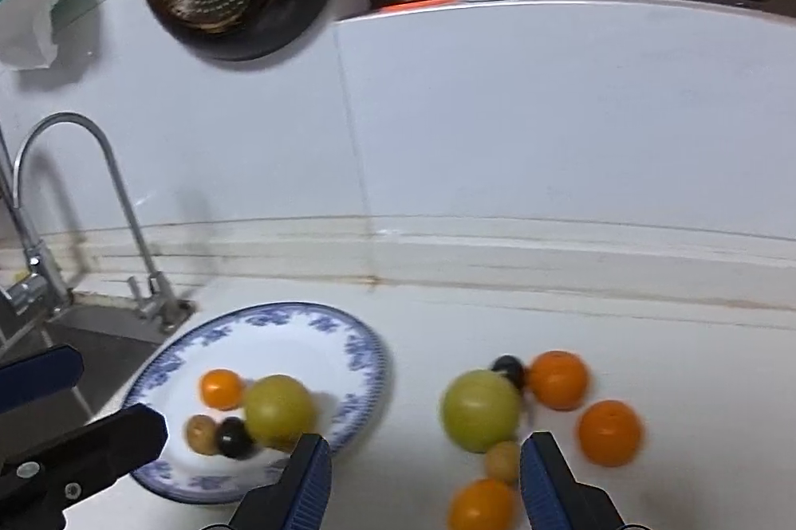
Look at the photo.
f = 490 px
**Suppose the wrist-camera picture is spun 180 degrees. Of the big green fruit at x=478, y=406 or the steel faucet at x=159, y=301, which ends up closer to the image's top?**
the big green fruit

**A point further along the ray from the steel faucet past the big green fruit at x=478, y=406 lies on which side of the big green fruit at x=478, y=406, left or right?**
right

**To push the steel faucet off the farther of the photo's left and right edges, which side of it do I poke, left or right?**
left

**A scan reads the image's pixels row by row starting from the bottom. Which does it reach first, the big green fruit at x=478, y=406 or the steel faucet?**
the big green fruit

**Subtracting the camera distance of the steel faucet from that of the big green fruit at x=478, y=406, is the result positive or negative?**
negative

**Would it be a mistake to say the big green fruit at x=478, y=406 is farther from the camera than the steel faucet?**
yes

